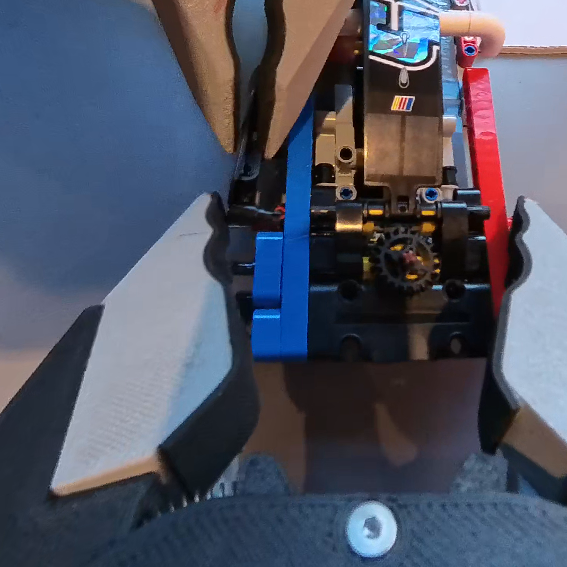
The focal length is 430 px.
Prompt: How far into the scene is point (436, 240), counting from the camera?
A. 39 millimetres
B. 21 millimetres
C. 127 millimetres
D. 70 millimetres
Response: C

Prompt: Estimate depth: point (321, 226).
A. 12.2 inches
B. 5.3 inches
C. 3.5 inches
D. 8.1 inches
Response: B

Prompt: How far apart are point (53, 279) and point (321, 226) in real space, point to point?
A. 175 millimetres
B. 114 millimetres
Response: B

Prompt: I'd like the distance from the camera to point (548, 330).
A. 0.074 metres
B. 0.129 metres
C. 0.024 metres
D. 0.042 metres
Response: A

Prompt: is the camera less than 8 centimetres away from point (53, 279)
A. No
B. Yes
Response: A

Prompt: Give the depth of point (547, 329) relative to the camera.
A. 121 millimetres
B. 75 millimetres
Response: B

